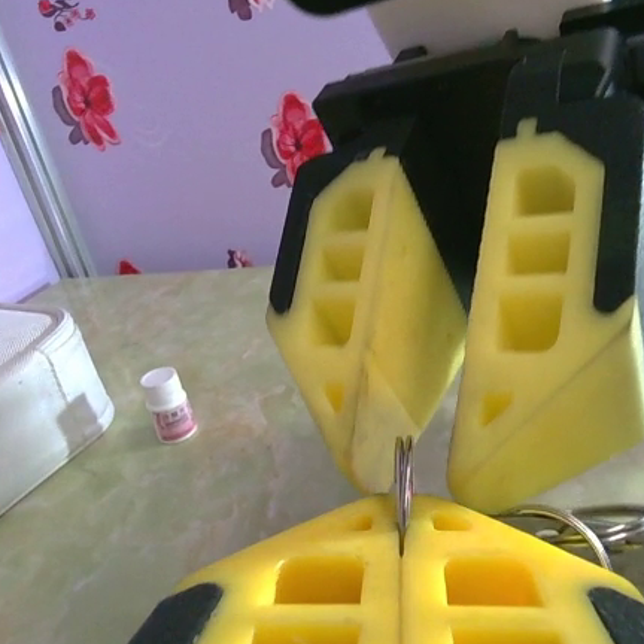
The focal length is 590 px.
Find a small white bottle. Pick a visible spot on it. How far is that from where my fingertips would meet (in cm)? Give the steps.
Where the fingertips would meet: pixel (401, 488), depth ~ 9.5 cm
Small white bottle: pixel (164, 395), depth ~ 41.2 cm
Forward = object depth - fingertip depth = 41.2 - 9.5 = 31.7 cm
Right of the fingertips ~ -16.4 cm
Down from the fingertips ~ 3.4 cm
Straight-line distance = sqrt(forward**2 + right**2 + down**2) = sqrt(31.7**2 + (-16.4)**2 + 3.4**2) = 35.9 cm
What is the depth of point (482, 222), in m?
0.15
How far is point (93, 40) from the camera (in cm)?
69.2
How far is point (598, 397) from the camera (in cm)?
8.8
